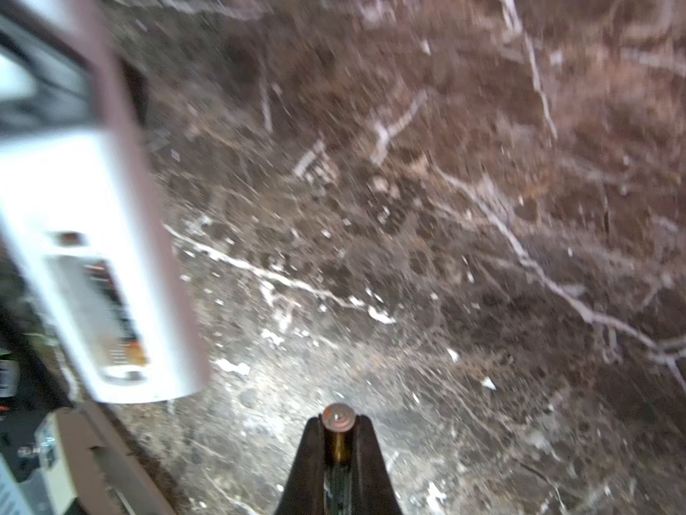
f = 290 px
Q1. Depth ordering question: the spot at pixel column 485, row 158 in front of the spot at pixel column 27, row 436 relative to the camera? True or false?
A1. True

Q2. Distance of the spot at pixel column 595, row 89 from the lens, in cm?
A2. Depth: 22.3cm.

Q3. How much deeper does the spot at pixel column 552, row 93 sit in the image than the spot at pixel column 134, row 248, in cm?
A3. Around 13.5cm, I think.

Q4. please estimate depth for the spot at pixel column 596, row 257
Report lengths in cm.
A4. That's 20.2cm.

